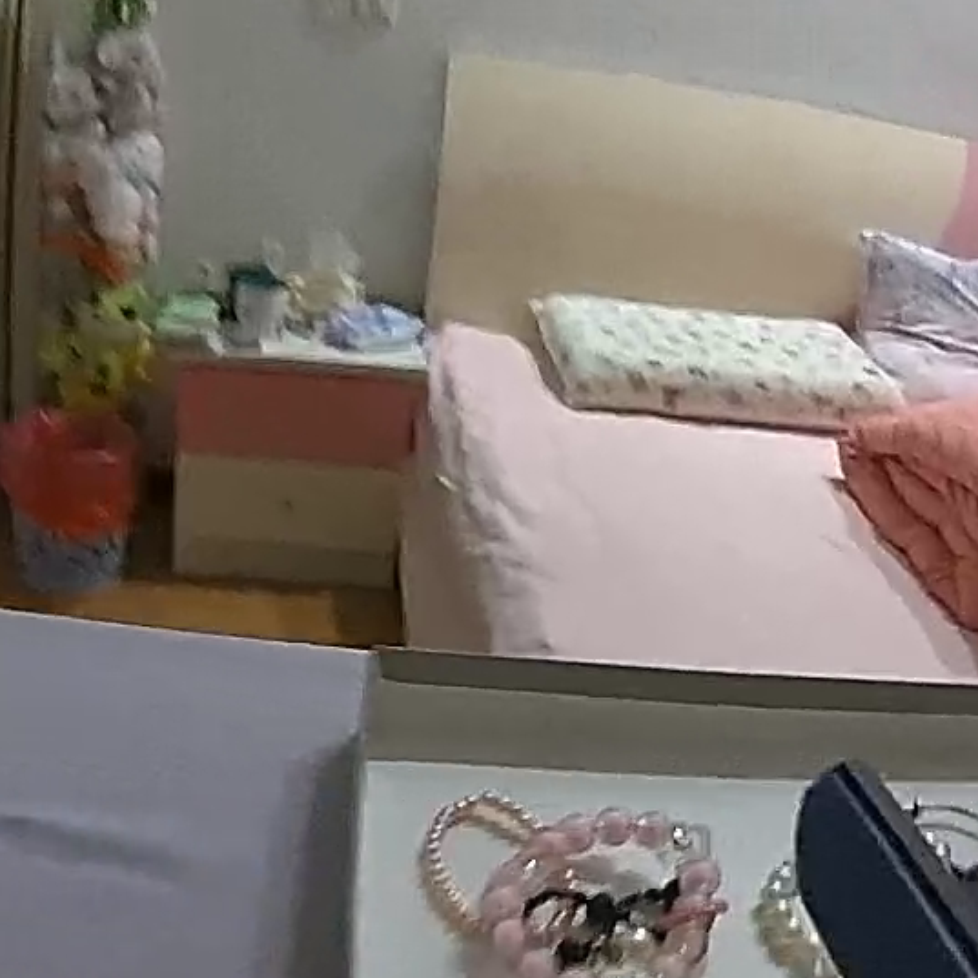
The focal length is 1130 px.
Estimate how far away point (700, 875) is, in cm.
32.4
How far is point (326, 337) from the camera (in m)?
2.066
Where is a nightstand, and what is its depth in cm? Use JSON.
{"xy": [292, 441], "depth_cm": 204.0}
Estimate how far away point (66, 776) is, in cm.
37.4
